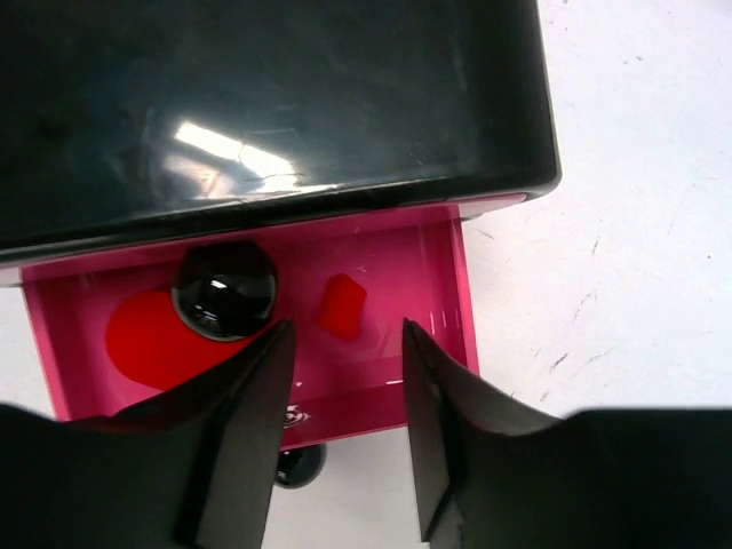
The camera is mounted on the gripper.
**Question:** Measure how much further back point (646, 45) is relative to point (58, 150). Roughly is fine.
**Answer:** about 0.21 m

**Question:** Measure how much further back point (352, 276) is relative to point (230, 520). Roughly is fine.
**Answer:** about 0.13 m

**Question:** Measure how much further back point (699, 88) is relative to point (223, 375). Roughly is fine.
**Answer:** about 0.21 m

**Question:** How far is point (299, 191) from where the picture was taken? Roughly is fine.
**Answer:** about 0.10 m

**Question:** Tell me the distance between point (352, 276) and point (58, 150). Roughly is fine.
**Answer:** about 0.13 m

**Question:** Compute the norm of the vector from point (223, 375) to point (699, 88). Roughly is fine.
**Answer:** about 0.37 m

